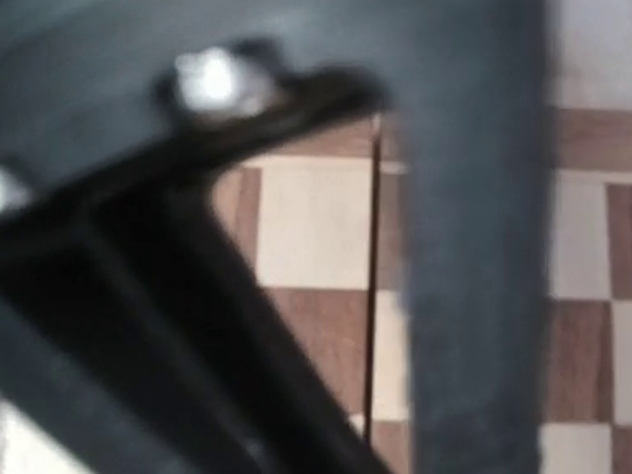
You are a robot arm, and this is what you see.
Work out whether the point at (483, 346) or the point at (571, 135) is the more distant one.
the point at (571, 135)
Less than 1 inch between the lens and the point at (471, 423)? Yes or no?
no
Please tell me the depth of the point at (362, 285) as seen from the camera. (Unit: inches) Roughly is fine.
8 inches
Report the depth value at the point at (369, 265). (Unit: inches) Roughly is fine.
8 inches
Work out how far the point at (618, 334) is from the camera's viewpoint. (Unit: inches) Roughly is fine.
8 inches
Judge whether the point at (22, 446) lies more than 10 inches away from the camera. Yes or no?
no
